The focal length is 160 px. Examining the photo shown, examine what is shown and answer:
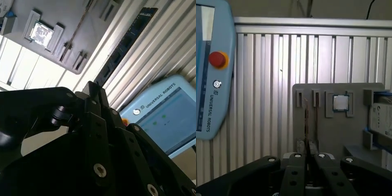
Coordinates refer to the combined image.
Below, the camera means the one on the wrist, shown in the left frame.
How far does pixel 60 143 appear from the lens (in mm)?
76

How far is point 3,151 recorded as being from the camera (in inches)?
2.54

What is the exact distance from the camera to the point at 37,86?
37.5 centimetres

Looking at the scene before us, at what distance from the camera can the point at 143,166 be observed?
7.3cm

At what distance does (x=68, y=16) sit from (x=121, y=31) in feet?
0.355

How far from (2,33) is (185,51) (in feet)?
1.207

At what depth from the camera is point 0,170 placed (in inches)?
2.27

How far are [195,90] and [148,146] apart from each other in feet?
1.081

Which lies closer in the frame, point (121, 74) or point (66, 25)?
point (66, 25)

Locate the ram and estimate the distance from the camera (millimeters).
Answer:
[123,45], 151 millimeters

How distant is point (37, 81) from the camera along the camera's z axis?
369 mm

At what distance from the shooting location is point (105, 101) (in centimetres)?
13.7

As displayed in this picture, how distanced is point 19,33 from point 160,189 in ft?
1.122

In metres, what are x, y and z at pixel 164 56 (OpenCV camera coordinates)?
(0.144, -0.091, 0.357)

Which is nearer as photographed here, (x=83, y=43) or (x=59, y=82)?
(x=83, y=43)

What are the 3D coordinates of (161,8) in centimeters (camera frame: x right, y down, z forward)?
(12.0, -16.9, 30.9)

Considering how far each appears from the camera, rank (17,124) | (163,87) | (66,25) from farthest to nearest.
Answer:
(163,87) > (66,25) > (17,124)

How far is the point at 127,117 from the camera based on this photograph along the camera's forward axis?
39.3 centimetres
